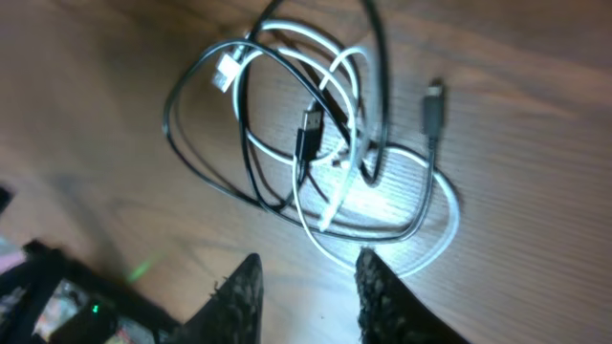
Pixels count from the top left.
Distance between the surface at <108, 138> and the surface at <370, 303> please
320 mm
Estimate how far from the lens the surface at <316, 325> is.
301 mm
Tell me how far it is between the surface at <84, 15> and the surface at <316, 325>.
342 mm
Give me the range from the camera to the surface at <217, 315>.
62 mm
From the camera, how far is the surface at <175, 78>?
241 mm
Check whether the distance from the camera to the surface at <370, 303> is below 40 mm. Write 1 for yes and 0 for no.
0
How far from the camera would you say the surface at <84, 15> is?
252 mm
How far from the camera would you say the surface at <273, 315> is?
326 mm
